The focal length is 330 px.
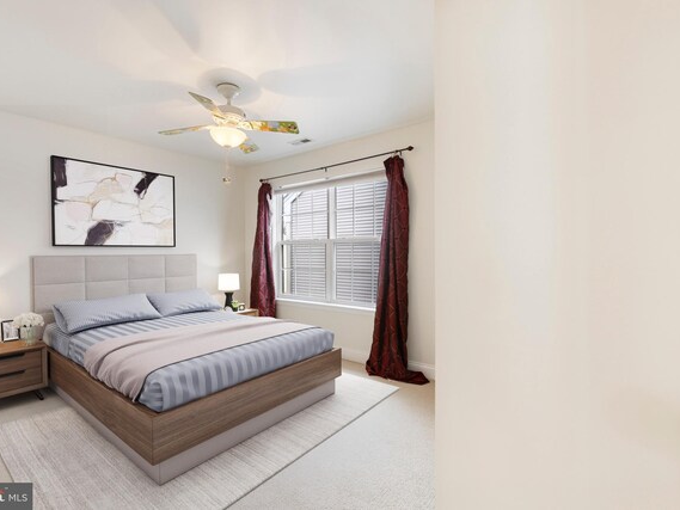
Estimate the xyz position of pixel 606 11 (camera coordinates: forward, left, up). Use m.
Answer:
(0.53, -0.42, 0.38)

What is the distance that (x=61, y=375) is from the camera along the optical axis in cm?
273

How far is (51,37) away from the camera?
6.29 ft

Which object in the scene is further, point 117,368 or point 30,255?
point 30,255

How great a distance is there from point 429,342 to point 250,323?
1.81m

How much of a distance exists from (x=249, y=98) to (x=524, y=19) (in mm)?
2549

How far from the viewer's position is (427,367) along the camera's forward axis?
135 inches

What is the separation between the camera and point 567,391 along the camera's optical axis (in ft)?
1.88

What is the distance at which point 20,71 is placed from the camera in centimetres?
227

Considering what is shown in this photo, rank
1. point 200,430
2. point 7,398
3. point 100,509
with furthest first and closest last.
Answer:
point 7,398 → point 200,430 → point 100,509

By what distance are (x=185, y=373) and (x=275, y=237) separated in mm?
2997

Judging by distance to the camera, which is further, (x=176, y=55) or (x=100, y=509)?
(x=176, y=55)

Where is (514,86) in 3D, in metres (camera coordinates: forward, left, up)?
(0.62, -0.32, 0.31)

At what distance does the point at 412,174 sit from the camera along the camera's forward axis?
3.51 metres

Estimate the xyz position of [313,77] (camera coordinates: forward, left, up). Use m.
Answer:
(2.44, 0.20, 1.31)

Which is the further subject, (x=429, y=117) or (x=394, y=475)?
(x=429, y=117)

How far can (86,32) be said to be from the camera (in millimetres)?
1886

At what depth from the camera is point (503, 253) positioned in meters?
0.64

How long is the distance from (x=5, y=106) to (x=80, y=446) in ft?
9.56

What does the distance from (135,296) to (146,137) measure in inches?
69.5

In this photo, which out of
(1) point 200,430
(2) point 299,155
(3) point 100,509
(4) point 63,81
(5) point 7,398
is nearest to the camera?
(3) point 100,509

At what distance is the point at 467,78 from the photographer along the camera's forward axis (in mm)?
669

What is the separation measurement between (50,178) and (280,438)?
3.30 m
